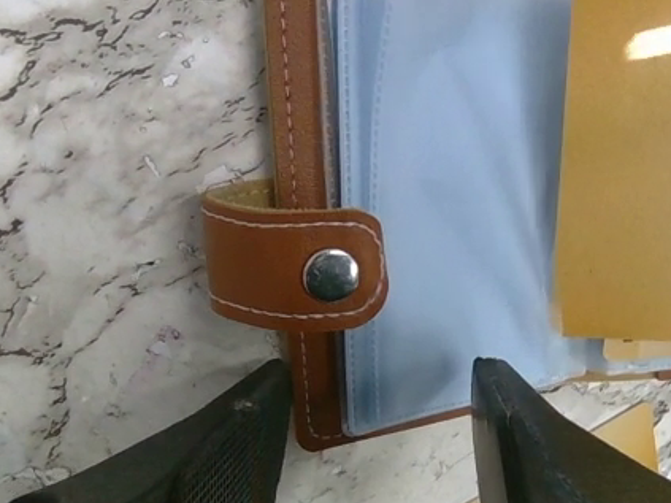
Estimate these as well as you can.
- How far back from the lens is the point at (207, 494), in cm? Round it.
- about 9 centimeters
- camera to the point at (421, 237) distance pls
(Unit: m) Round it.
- about 0.14 meters
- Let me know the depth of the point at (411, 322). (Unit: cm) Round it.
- about 15 centimeters
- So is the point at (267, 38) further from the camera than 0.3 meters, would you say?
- no
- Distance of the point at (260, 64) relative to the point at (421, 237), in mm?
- about 46 millimeters
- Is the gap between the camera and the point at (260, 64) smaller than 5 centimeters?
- no
